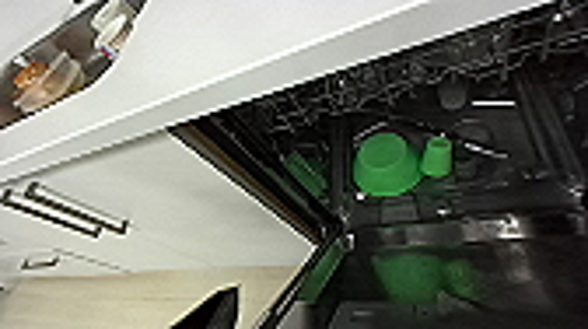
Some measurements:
Q: If you faced the camera, which of your ears, right or left, would be nearer to the dishwasher?
A: Left
Q: If you stood in front of the camera facing into its lens, which hand would be on the side of the green bowl seen at column 386, row 173: right or left?
A: Left
Q: Should the camera swing right or left to carry the dishwasher away from the centre of the view?
A: Left
